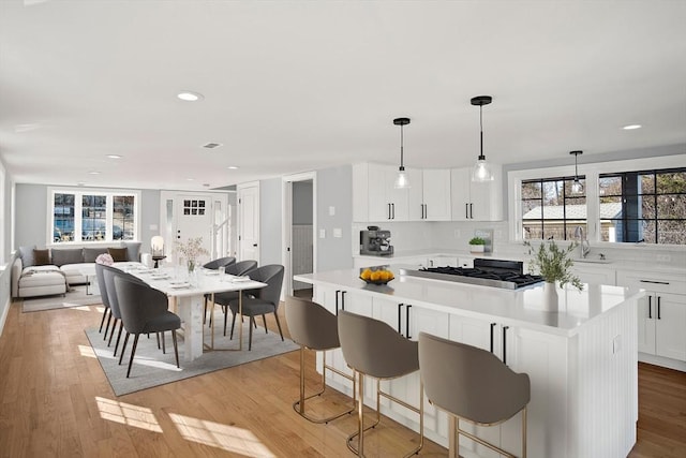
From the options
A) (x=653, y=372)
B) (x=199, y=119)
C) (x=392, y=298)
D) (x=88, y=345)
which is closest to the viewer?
(x=392, y=298)

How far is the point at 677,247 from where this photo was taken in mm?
4406

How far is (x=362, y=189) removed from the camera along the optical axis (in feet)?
18.3

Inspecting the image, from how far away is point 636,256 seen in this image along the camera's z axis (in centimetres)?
473

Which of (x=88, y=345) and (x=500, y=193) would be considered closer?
(x=88, y=345)

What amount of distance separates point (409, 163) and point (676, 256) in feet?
10.5

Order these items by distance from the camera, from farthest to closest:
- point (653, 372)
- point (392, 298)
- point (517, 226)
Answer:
point (517, 226), point (653, 372), point (392, 298)

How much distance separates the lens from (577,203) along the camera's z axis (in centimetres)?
527

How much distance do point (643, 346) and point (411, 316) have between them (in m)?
2.98

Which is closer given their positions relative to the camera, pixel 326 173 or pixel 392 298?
pixel 392 298

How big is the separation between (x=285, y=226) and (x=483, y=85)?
4871 millimetres

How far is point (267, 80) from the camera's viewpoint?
7.79 ft

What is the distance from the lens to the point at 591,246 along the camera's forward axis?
5055mm

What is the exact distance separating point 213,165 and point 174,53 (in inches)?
157

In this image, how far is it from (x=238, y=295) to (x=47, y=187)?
662cm

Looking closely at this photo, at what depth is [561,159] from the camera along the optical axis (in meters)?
5.27

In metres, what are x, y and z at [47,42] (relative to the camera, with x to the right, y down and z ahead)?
(-1.34, -0.85, 1.85)

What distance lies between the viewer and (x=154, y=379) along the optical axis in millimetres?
3635

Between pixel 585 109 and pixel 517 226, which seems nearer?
pixel 585 109

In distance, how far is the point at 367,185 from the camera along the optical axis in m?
5.52

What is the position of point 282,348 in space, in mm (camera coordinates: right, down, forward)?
(-668, 1313, 4504)

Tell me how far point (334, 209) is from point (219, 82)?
12.2 ft

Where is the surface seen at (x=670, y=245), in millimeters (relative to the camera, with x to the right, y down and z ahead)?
(3591, 176, 4477)
